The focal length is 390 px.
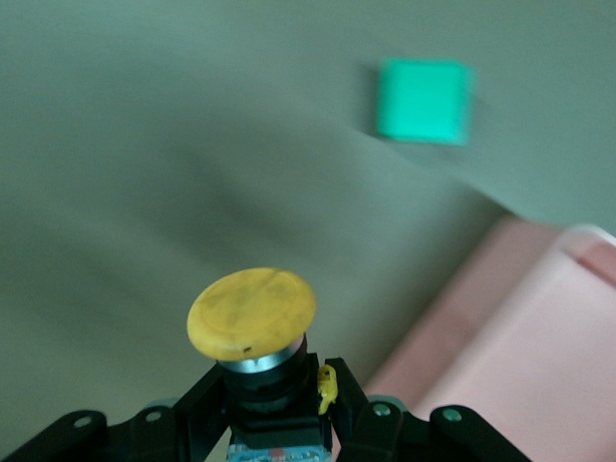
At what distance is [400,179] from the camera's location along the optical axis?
0.304m

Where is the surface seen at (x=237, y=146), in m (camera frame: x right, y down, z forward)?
(-0.056, -0.067, 0.308)

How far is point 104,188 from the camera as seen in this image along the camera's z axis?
1.063ft

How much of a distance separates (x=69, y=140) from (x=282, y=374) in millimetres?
294

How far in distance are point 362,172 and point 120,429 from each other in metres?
0.242

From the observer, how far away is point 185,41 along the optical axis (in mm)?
293

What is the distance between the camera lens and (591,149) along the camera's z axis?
0.287 m

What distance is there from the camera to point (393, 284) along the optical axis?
322 millimetres

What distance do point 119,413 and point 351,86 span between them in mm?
368

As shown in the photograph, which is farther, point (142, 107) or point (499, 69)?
point (142, 107)

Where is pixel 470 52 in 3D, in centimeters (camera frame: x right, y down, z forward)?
(11.7, -12.9, 27.9)

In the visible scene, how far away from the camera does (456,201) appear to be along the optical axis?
304mm

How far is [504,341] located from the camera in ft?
1.068

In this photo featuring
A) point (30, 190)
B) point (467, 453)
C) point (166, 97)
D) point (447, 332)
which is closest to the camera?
point (467, 453)

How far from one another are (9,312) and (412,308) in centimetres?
36.9

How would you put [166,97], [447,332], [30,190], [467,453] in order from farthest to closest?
[30,190]
[166,97]
[447,332]
[467,453]

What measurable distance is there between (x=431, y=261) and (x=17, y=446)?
451 mm

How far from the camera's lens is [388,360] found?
33.1 centimetres

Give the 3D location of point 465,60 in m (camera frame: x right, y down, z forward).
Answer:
(0.114, -0.124, 0.281)

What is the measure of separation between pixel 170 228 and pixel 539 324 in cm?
31.9

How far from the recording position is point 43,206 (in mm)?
332

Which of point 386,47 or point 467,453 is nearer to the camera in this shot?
point 467,453

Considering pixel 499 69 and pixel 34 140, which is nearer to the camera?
pixel 499 69
